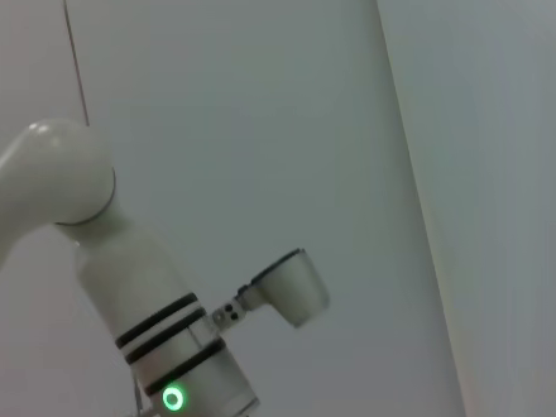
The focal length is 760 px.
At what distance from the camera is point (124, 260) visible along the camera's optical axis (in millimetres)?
468

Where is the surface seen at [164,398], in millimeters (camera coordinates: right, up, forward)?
(-66, -111, 456)

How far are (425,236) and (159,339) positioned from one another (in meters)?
0.54

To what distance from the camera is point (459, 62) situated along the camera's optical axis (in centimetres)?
84.3

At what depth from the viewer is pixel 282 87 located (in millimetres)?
911

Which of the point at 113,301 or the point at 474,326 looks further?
the point at 474,326

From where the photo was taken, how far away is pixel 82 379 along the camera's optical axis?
2.660 ft

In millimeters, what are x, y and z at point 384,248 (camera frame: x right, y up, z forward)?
(129, -48, 917)

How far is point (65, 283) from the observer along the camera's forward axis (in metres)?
0.83

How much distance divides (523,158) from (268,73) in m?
0.32

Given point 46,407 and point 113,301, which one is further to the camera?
point 46,407

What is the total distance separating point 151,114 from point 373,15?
30.6 cm

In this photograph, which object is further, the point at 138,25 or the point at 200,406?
the point at 138,25

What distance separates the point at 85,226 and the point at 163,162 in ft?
1.34

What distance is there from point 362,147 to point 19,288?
1.363 ft

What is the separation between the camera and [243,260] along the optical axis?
34.63 inches

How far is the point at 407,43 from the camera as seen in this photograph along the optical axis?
91.5cm

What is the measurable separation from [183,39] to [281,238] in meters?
0.26

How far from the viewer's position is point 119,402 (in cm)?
81.7

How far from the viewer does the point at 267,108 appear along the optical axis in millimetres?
905

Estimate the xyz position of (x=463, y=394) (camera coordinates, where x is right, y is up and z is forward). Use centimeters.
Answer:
(22.0, -22.1, 90.8)
